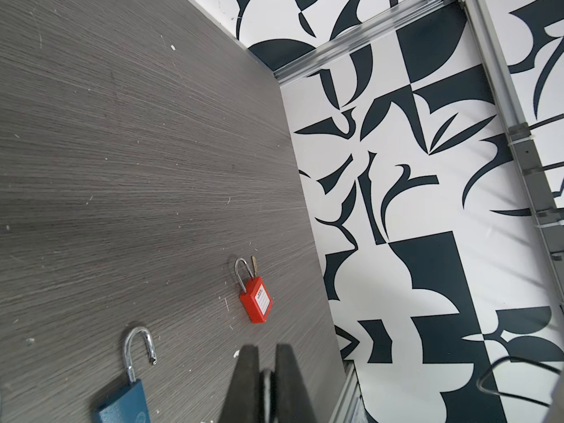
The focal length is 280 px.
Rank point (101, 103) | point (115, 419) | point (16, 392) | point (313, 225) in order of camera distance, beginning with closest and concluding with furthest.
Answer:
point (16, 392) < point (115, 419) < point (101, 103) < point (313, 225)

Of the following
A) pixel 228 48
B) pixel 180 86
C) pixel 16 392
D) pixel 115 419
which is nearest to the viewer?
pixel 16 392

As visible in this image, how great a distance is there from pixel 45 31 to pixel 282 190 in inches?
17.46

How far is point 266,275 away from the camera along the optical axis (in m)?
0.470

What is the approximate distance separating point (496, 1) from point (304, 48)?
406 millimetres

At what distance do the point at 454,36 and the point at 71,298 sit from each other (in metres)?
0.809

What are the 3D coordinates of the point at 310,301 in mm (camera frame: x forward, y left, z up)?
(602, -58, -175)

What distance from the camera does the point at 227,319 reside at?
0.358 meters

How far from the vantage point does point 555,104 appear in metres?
0.575

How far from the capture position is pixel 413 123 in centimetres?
67.6

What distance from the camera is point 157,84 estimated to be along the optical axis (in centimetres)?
33.4

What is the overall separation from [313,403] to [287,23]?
71.6 cm

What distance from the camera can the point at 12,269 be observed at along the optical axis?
0.176m

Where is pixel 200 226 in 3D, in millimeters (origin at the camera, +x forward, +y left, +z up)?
(349, 102, -17)

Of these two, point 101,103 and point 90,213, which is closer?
point 90,213

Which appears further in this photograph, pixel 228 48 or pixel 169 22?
pixel 228 48

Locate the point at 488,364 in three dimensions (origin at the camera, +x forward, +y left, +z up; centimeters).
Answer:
(63.4, -42.8, -30.0)

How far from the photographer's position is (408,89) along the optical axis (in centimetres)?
67.9

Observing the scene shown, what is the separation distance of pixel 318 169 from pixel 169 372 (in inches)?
23.52

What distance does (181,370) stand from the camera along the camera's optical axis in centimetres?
27.8

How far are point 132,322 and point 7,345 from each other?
0.087 m

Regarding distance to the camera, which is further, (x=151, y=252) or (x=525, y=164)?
(x=525, y=164)

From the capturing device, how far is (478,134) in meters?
0.627
